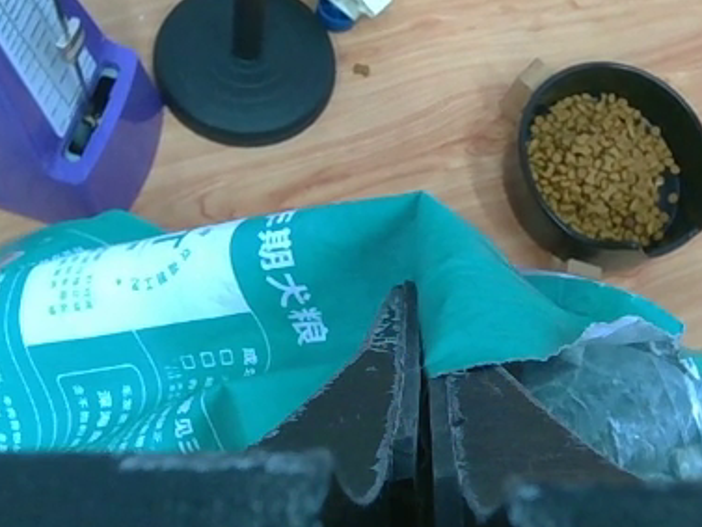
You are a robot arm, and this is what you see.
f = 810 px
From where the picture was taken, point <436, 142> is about 0.508m away.
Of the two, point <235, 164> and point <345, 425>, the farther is point <235, 164>.
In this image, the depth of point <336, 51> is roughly 0.516m.
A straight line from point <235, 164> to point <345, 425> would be 0.412m long.
